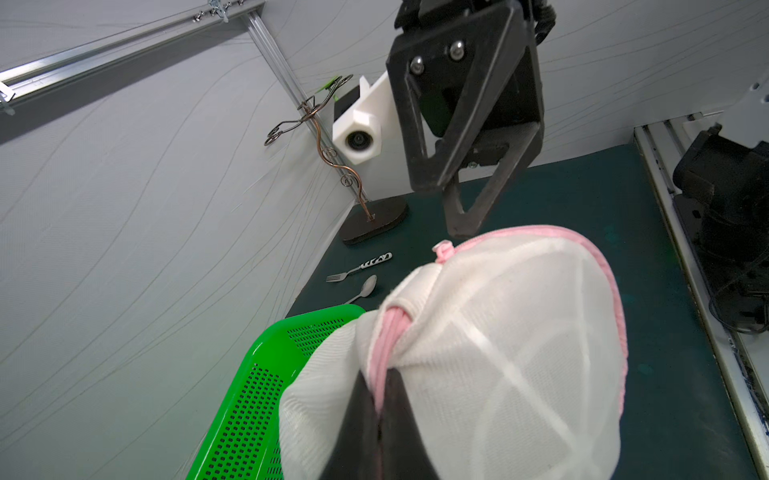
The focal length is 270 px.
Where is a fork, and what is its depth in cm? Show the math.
Position in the image: (385, 257)
Endpoints: (326, 281), (392, 255)
Span in pixels = sqrt((392 - 326)^2 + (281 - 255)^2) = 71 px
True span: about 18.3 cm
Distance from the camera = focal length * true span / span in pixels = 270 * 18.3 / 71 = 69.6 cm
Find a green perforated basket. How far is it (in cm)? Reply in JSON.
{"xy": [238, 452], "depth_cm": 40.9}
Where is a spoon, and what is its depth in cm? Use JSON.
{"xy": [369, 284], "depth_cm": 58.5}
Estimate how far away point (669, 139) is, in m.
0.483
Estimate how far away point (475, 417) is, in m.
0.096
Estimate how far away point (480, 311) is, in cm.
10.3
